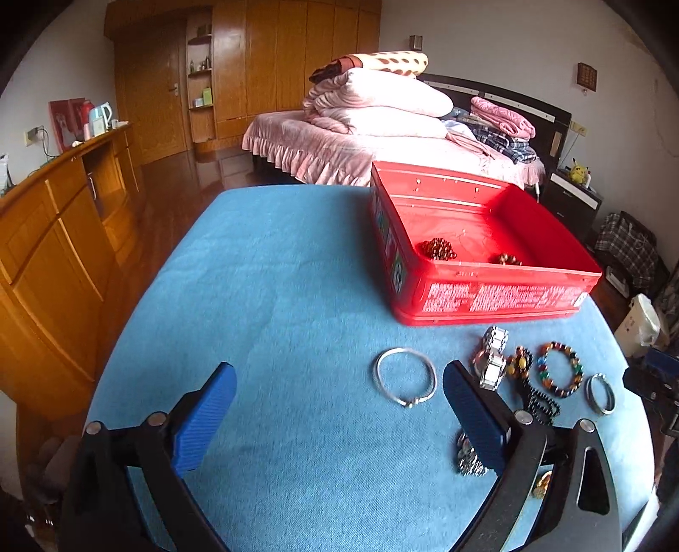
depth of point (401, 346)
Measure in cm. ~19.5 cm
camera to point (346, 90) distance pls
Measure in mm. ~828 mm
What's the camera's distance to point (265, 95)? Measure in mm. ~2441 mm
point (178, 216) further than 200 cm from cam no
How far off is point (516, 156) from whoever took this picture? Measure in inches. ~48.6 in
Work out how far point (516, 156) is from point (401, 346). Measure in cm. ~175.8 cm
